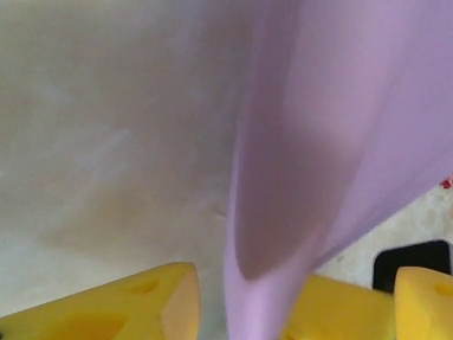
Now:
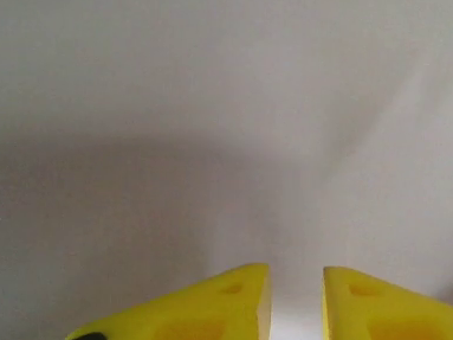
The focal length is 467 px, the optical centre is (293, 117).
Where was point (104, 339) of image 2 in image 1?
on the gripper
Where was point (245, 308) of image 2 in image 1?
on the gripper
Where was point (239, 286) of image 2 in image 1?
on the gripper
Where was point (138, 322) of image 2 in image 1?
on the gripper
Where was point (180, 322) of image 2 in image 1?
on the gripper
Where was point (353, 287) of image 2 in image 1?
on the gripper
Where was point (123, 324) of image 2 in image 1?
on the gripper
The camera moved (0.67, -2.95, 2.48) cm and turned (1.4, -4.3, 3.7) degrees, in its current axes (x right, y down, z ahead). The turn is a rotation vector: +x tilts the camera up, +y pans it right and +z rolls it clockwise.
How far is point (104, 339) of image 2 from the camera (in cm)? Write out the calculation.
Match in image 1: it moves with the camera, so can't triangulate
Depth: about 6.4 cm
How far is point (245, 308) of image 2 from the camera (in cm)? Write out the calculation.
Match in image 1: it moves with the camera, so can't triangulate
Depth: about 7.2 cm
